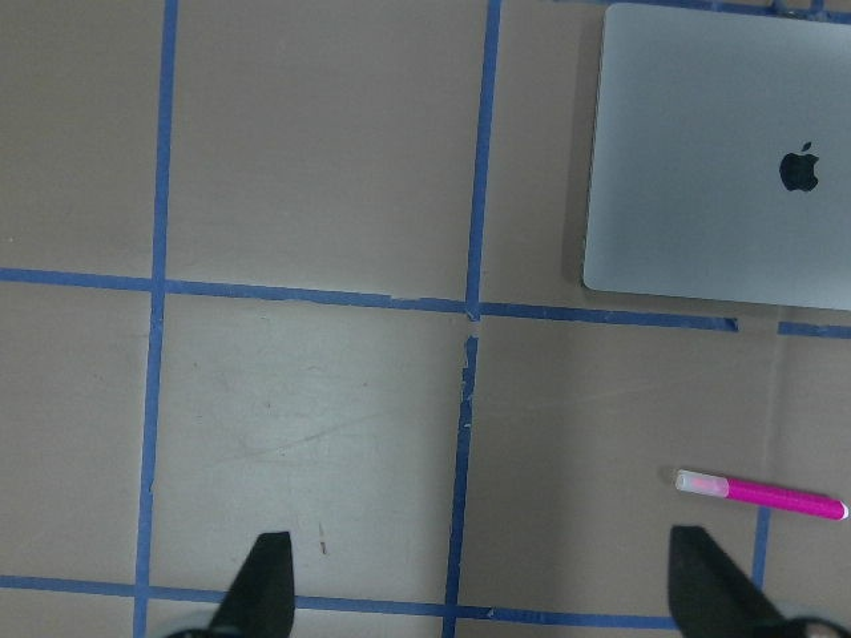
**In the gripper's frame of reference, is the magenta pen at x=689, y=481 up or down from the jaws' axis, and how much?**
9.9 centimeters down.

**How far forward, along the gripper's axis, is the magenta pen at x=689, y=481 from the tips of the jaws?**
~30.4 centimeters.

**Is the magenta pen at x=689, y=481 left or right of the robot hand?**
Right.

